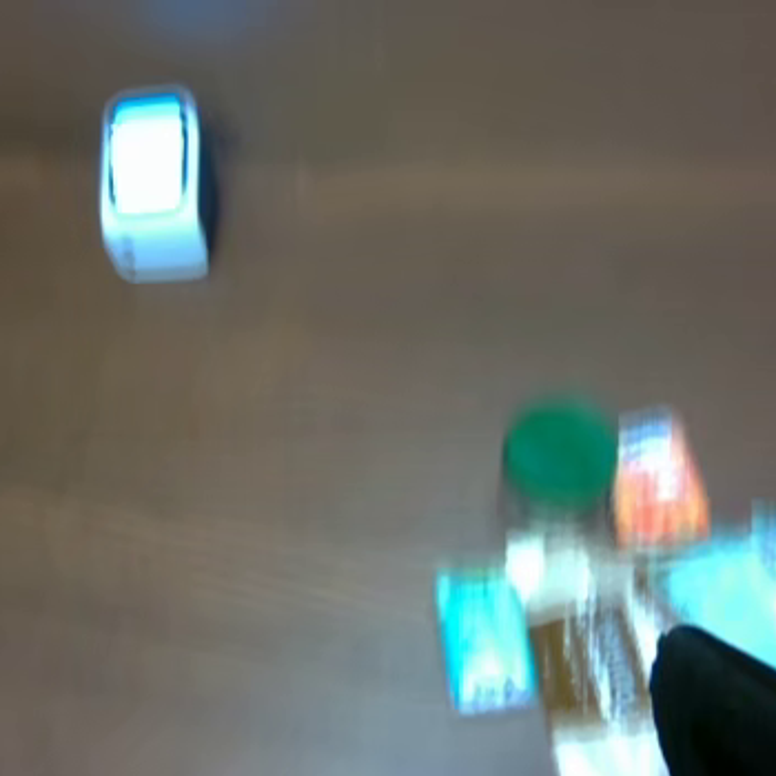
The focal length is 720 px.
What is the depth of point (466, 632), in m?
0.440
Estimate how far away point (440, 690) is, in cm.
45.0
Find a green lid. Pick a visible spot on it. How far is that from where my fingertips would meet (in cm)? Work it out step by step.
Where the fingertips would meet: pixel (309, 660), depth: about 9.5 cm
Green lid: pixel (562, 440), depth: about 42.4 cm
Ahead = object depth - fingertip depth = 42.4 - 9.5 = 32.9 cm
Right of the fingertips: about 14.8 cm
Down from the fingertips: about -0.9 cm
Straight-line distance = sqrt(ahead^2 + right^2 + down^2) = sqrt(32.9^2 + 14.8^2 + (-0.9)^2) = 36.1 cm
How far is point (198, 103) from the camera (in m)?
0.683
